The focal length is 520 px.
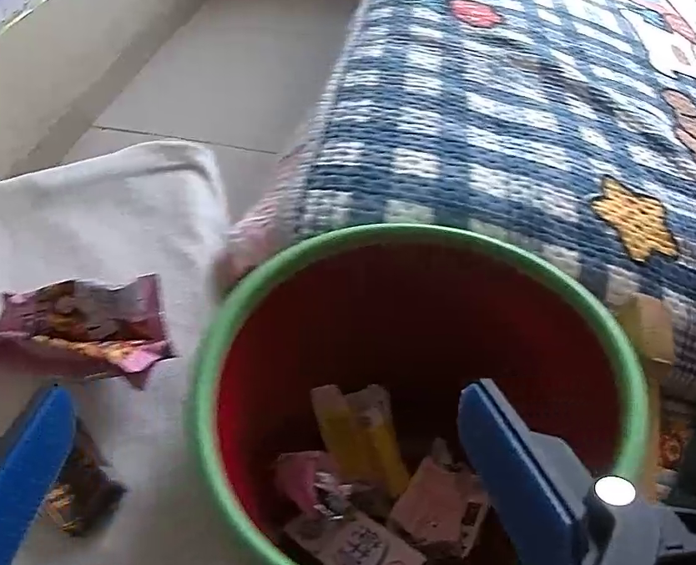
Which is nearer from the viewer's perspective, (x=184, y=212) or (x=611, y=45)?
(x=184, y=212)

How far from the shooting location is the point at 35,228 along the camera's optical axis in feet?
1.319

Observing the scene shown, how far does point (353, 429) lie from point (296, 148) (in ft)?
0.801

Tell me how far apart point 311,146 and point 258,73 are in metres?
1.052

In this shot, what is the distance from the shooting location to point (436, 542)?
363 mm

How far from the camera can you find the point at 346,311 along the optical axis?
1.212 ft

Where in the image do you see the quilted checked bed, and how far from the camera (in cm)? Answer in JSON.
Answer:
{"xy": [539, 73], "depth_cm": 52.6}

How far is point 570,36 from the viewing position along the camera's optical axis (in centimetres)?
60.9

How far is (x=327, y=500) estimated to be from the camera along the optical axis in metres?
0.334

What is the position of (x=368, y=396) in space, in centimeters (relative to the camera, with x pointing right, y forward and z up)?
(1.8, 41.7, -9.3)

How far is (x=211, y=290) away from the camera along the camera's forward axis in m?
0.380

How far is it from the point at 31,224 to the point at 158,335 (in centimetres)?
20.9

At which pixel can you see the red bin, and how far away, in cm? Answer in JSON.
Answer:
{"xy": [631, 390], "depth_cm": 23.6}

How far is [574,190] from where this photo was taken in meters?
0.402

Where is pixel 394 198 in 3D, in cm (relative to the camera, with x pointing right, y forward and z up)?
(3.5, 37.4, 6.1)

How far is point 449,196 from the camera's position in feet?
1.236

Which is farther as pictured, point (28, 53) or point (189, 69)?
point (189, 69)

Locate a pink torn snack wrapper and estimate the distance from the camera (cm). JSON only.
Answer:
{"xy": [88, 332], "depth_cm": 30.7}

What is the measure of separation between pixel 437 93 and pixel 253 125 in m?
0.825
